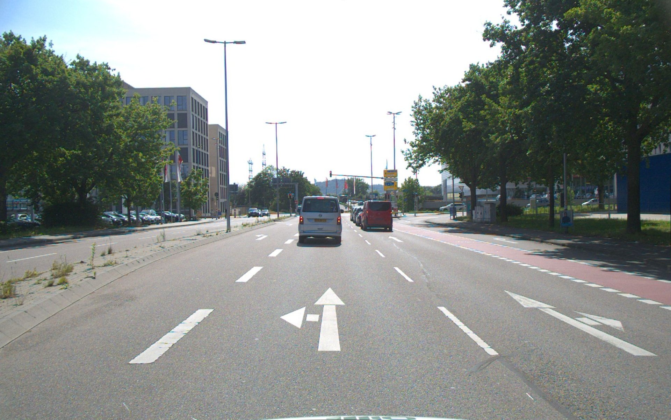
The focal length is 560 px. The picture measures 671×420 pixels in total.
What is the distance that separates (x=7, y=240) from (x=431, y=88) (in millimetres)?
42391

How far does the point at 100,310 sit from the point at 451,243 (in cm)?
1814

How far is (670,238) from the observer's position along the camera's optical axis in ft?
78.1

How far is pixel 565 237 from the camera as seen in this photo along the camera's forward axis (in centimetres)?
2700

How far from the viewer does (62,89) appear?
101 ft

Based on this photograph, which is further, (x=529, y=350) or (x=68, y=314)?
(x=68, y=314)

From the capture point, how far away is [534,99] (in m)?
26.0

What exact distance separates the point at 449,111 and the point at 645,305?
36.6 meters

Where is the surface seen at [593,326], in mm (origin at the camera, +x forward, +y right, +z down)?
(7458, 3340, 1507)

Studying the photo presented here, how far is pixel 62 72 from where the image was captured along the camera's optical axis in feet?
106

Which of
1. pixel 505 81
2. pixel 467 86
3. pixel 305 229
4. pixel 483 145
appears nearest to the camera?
pixel 305 229

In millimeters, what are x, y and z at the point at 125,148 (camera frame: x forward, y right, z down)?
(42461, -16215, -4140)

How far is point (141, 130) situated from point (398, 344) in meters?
42.1

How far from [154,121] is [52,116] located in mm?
15505

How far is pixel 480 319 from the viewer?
307 inches

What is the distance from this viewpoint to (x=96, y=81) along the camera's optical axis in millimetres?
33042

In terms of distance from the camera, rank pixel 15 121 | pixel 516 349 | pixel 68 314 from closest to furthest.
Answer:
pixel 516 349 < pixel 68 314 < pixel 15 121

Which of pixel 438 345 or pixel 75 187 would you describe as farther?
pixel 75 187

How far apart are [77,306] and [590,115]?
81.8 ft

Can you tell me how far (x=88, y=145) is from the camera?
118 feet

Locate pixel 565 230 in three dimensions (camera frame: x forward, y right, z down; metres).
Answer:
(32.27, 12.86, 1.30)

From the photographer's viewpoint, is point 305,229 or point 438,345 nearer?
point 438,345

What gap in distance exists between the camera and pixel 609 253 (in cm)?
1930
